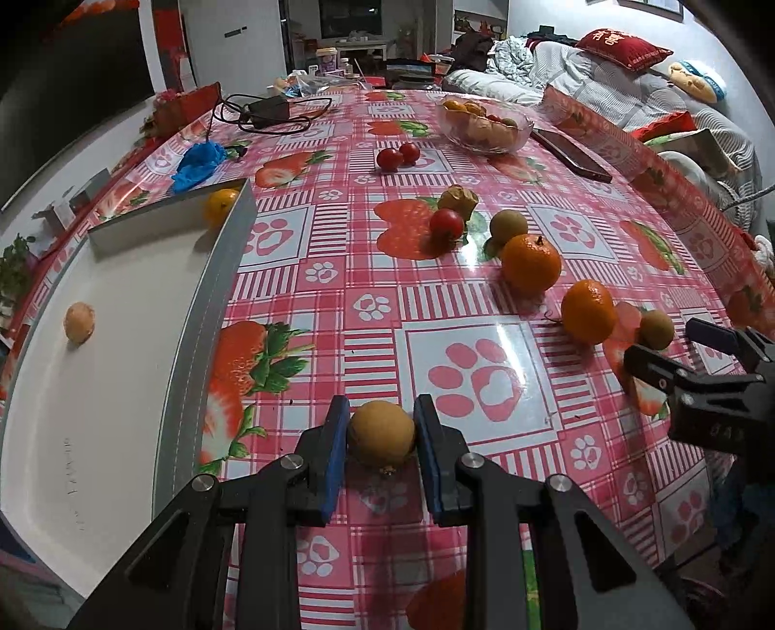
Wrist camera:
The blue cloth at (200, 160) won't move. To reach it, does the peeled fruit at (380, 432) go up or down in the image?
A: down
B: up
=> B: up
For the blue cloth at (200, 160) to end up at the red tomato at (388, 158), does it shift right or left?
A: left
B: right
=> B: right
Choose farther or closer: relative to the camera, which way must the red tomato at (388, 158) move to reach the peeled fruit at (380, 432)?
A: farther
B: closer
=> B: closer
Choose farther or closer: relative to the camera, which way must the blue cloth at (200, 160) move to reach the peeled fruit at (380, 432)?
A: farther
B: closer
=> B: closer
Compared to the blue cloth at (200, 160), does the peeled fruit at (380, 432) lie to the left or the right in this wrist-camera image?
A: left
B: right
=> B: right
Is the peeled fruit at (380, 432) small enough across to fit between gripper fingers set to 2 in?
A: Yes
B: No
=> A: Yes
